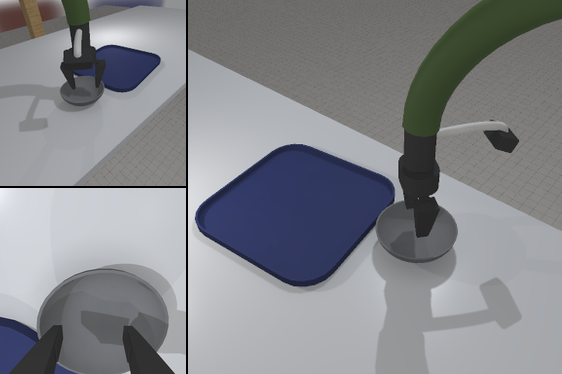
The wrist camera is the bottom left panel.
Prompt: How far is the bowl near <102, 319> in front of your fingers, counting only the gripper's forward direction? Measure in m. Roughly is fine. Reply in plain English.
Response: 0.04 meters ahead.

Prompt: In this wrist-cam shot, is the bowl near <102, 319> on the left or the right side of the fingers? Reply in plain English.
Response: Right, judging by the image.

